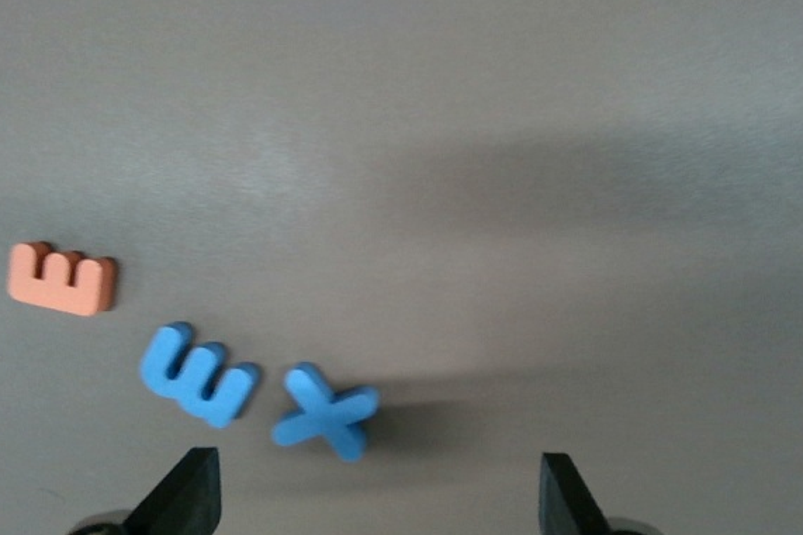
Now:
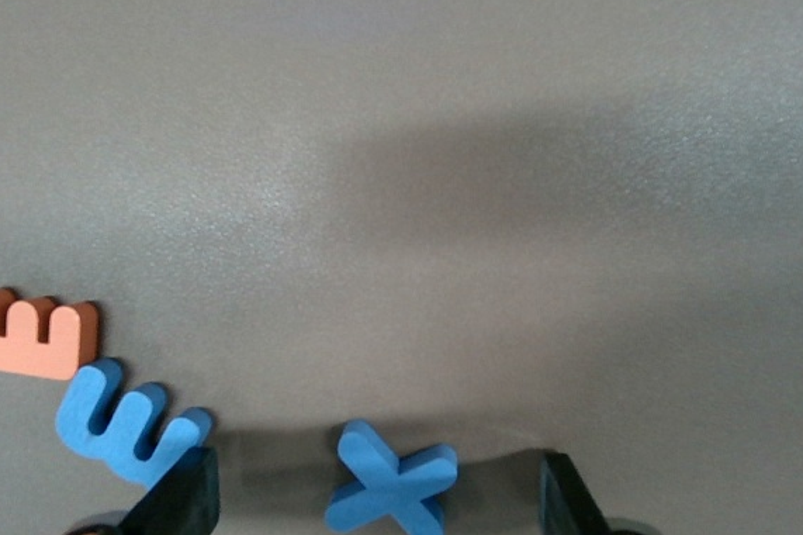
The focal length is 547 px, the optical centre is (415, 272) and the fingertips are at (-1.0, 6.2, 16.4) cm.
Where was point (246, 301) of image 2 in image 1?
[227, 265]
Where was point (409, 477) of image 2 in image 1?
[338, 407]
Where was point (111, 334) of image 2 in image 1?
[122, 282]
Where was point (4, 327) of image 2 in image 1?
[41, 272]
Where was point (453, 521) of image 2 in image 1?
[372, 445]
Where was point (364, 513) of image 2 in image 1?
[303, 432]
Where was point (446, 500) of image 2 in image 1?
[368, 426]
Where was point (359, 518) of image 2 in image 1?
[298, 435]
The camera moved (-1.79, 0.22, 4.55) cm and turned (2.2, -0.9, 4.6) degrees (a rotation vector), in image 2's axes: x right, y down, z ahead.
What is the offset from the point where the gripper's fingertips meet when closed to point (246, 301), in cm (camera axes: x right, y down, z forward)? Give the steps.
In image 1: (227, 265)
Lens distortion: small
Corrected for the turn = (227, 265) rotated by (-2.2, 0.9, -4.6) degrees = (237, 301)
Disparity in x = 237 − 246 = -9 px, too small to triangulate
Depth by eye ≈ 14.5 cm
Right of the camera = (x − centre x) × depth / focal length = (246 − 415) × 14.5 / 547 = -4.5 cm
Down from the camera = (y − centre y) × depth / focal length = (301 − 272) × 14.5 / 547 = 0.8 cm
Offset = (right, down, depth) − fingertips = (-4.5, 0.8, 14.5) − (-1.0, 6.2, 16.4) = (-3.5, -5.4, -1.9) cm
Between the fingers? no
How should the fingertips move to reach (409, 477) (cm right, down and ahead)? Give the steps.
In image 1: (338, 407)
Lens distortion: small
Corrected for the turn = (338, 407) rotated by (-2.2, 0.9, -4.6) degrees = (358, 435)
Disparity in x = 358 − 409 = -51 px
Pixels from centre = 358 − 415 = -57 px
Depth = (focal length × move right − pixels from centre × move ahead) / disparity = (547 × (-1.79) − (-57) × 4.55) / (-51) = (-979.13 − (-259.35)) / (-51) = -719.78 / (-51) = 14.1 cm
Right of the camera = (x − centre x) × depth / focal length = (409 − 415) × 14.1 / 547 = -0.2 cm
Down from the camera = (y − centre y) × depth / focal length = (477 − 272) × 14.1 / 547 = 5.3 cm
Offset = (right, down, depth) − fingertips = (-0.2, 5.3, 14.1) − (-1.0, 6.2, 16.4) = (0.8, -0.9, -2.3) cm
Between the fingers? maybe
